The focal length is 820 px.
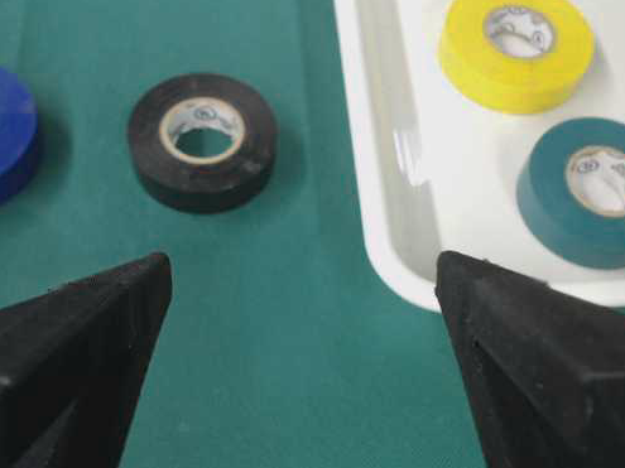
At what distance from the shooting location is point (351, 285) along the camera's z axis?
1.142ft

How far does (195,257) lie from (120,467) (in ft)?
0.302

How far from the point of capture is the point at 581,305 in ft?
0.378

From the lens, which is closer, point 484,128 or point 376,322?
point 376,322

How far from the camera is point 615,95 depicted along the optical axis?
41.2cm

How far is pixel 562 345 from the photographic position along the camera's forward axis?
0.326 ft

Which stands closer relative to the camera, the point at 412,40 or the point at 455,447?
the point at 455,447

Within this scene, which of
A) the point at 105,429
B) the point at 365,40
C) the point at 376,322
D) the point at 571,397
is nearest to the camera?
the point at 571,397

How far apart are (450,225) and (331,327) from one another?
0.074 metres

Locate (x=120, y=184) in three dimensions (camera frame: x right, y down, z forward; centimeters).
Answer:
(-8.5, -2.2, 36.4)

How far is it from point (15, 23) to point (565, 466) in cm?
36.9

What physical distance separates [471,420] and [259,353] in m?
0.088

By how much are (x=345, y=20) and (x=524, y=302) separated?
0.273 metres

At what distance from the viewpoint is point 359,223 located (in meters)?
0.364

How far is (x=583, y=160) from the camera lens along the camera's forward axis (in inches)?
14.52

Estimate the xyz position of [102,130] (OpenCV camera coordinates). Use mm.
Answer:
(-97, -48, 378)

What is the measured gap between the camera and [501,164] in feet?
1.262

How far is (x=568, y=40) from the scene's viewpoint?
400mm

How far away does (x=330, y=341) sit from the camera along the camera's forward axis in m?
0.335

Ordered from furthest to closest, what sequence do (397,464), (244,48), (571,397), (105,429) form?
(244,48) → (397,464) → (105,429) → (571,397)

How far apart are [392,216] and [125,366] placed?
0.211 meters

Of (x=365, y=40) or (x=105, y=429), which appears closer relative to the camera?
(x=105, y=429)

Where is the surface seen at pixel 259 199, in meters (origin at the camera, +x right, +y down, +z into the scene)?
(-0.024, -0.015, 0.366)
